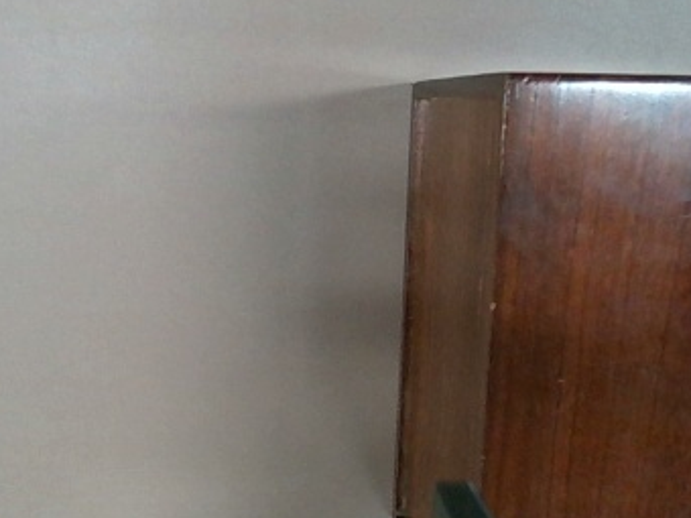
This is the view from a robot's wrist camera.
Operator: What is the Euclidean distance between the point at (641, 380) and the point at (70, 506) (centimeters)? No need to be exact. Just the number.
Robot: 44
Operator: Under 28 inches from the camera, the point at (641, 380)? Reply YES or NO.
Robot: YES
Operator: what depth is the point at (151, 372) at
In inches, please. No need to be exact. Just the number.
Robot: 24
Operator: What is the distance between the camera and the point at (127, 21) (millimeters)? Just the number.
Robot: 556
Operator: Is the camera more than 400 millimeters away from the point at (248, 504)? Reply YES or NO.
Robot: YES
